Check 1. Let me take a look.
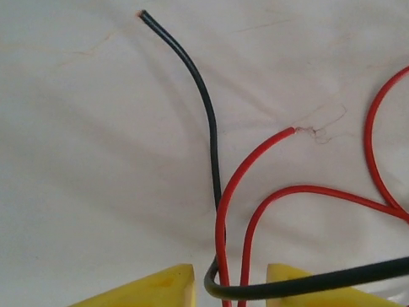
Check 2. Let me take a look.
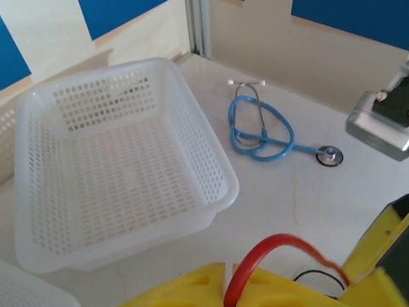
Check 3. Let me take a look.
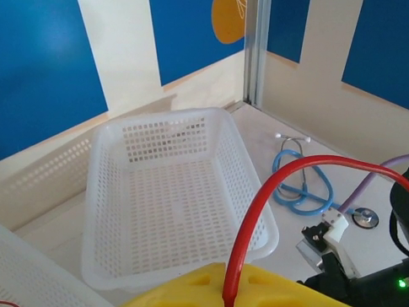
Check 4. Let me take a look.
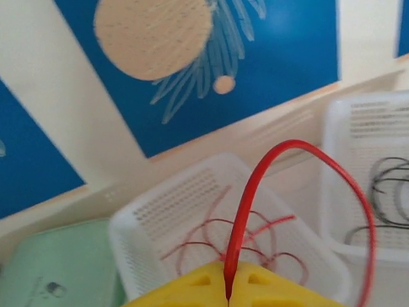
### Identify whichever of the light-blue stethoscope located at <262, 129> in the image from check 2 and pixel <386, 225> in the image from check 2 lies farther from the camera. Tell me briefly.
That would be the light-blue stethoscope located at <262, 129> in the image from check 2.

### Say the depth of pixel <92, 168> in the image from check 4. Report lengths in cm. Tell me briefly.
63.5cm from the camera.

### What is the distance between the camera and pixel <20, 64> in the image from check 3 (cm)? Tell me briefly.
About 50.1cm from the camera.

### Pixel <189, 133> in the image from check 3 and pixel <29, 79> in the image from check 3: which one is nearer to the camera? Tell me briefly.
The closer one is pixel <29, 79> in the image from check 3.

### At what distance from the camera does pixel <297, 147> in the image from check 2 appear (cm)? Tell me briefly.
Roughly 57.4cm.

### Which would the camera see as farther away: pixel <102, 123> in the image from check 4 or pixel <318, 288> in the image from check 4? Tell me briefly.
Pixel <102, 123> in the image from check 4, it's more distant.

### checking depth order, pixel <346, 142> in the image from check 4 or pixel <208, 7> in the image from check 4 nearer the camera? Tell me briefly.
Pixel <208, 7> in the image from check 4, I think.

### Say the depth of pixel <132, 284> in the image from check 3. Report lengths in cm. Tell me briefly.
40.9cm.

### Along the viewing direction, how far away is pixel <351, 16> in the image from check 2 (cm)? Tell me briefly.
57.6cm.

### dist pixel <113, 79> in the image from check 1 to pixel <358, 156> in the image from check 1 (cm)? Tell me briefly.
I'd say 11.3cm.

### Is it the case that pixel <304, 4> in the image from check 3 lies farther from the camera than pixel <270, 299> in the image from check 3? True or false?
True

